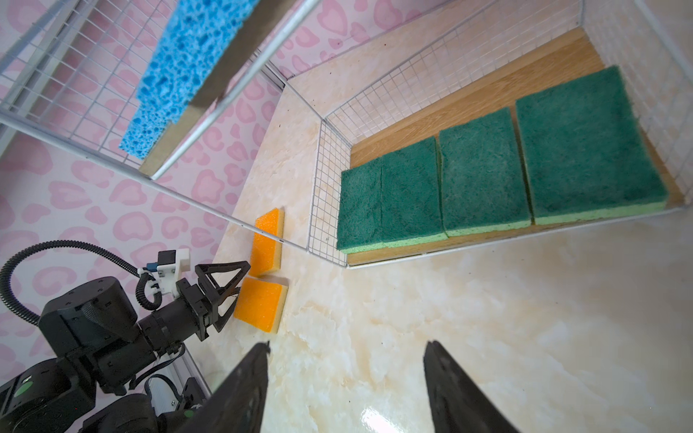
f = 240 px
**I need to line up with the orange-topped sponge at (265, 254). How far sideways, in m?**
Maybe 0.142 m to the left.

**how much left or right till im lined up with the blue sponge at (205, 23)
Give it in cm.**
About 4.3 cm to the left.

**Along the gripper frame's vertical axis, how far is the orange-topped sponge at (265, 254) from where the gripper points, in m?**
Shift 0.173 m down.

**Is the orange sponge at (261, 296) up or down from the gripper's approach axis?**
Move the gripper down.

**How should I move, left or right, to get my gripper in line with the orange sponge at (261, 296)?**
Easy: left.

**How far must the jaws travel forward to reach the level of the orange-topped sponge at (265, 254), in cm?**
31.3 cm.

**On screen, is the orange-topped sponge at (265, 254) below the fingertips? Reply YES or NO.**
NO.

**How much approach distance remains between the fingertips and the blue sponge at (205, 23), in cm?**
3.3 cm more.

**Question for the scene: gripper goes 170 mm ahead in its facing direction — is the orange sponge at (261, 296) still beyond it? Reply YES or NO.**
YES

